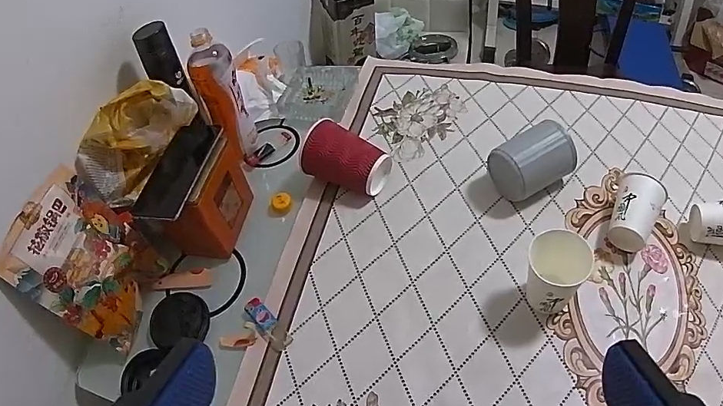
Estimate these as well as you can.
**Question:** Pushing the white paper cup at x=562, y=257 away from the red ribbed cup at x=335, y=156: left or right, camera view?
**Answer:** right

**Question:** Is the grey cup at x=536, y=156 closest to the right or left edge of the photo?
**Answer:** right

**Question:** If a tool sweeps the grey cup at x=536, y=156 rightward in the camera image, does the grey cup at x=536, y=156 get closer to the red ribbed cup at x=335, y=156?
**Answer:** no

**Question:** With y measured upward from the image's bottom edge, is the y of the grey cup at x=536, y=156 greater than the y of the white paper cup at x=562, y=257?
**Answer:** yes

